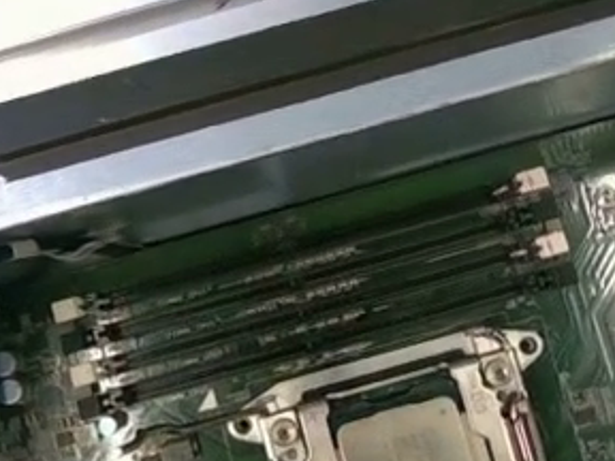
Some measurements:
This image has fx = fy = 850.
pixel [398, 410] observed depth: 26.2 centimetres
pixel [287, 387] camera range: 26.9 centimetres
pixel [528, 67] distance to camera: 12.7 centimetres
